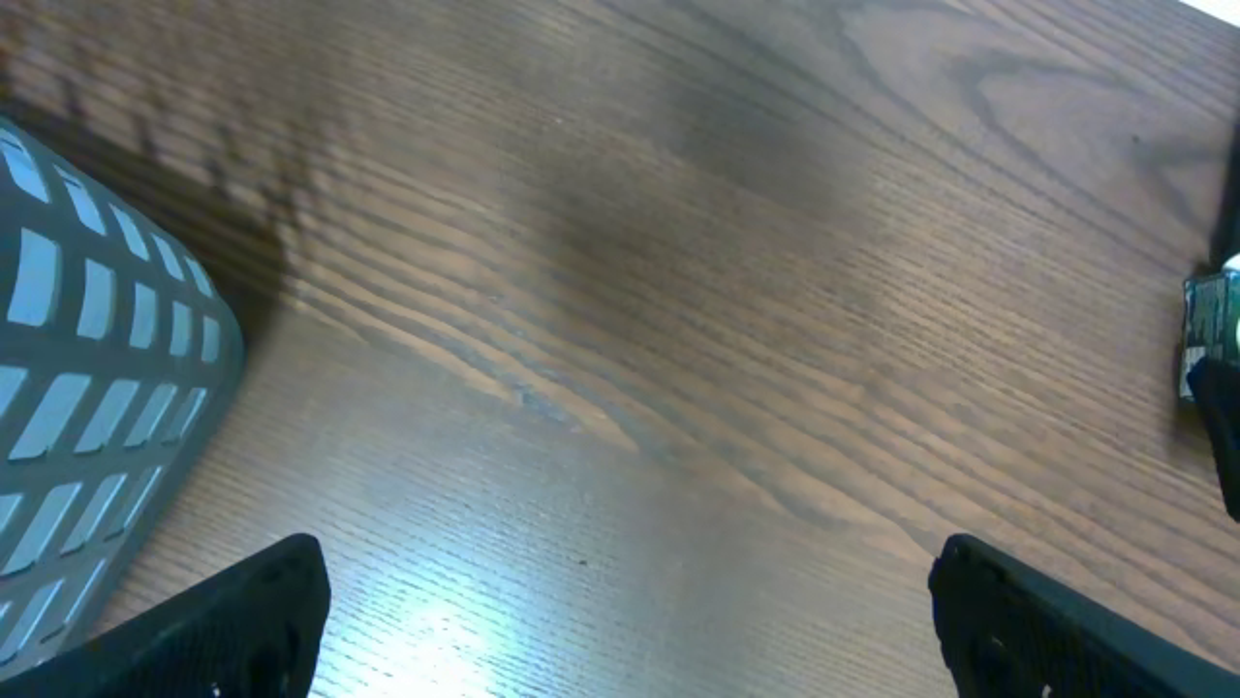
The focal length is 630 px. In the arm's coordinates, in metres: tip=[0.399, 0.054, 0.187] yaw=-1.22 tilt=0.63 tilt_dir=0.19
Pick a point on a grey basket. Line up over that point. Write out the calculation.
Grey basket: pixel (97, 369)
Going straight down, the gripper lands at: (569, 493)
Offset right in the image ≈ -0.137 m
Offset up in the image ≈ 0.039 m
Image right, in the arm's axes = (cos(yaw), sin(yaw)) = (cos(-1.22), sin(-1.22)) = (0.344, -0.939)
Image up, in the arm's axes = (-sin(yaw), cos(yaw)) = (0.939, 0.344)
Move = offset right × image right + offset up × image up = -0.137 × (0.344, -0.939) + 0.039 × (0.939, 0.344) = (-0.011, 0.142) m
Target = tip + move = (0.399, 0.054) + (-0.011, 0.142) = (0.388, 0.196) m
Length of the move = √((-0.011)² + 0.142²) = 0.142 m
Lined up before moving (within 0.02 m)? 0.142 ≥ 0.02, so no
